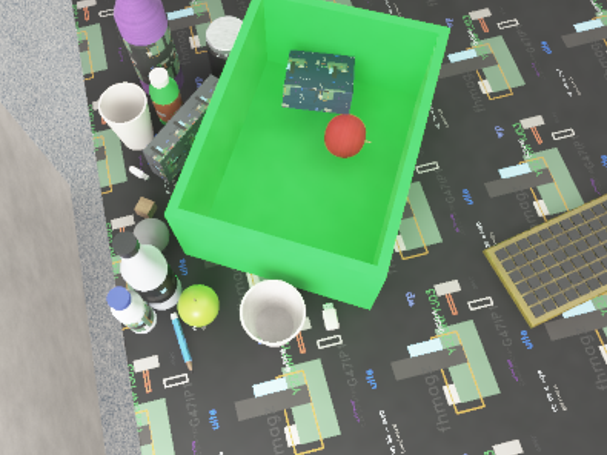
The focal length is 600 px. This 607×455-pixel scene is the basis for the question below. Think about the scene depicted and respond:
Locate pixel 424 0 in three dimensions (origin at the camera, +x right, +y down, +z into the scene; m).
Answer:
(0.223, -0.421, 1.132)

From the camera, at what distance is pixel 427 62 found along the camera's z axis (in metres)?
0.97

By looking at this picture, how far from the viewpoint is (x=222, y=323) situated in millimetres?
915

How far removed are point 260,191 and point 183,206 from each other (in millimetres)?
194

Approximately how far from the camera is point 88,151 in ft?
6.42

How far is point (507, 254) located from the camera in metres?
0.94

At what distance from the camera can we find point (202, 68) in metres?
1.08

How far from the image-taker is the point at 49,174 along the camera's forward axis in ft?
5.63

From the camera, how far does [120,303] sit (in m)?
0.78

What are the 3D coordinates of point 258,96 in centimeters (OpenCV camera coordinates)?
(-7.9, -23.1, 105.3)

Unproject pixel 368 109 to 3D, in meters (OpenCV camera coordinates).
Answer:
(0.109, -0.202, 1.046)

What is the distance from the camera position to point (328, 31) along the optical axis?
96.2 cm

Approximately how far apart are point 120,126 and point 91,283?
1.01 m

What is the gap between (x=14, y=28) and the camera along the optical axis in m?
2.13
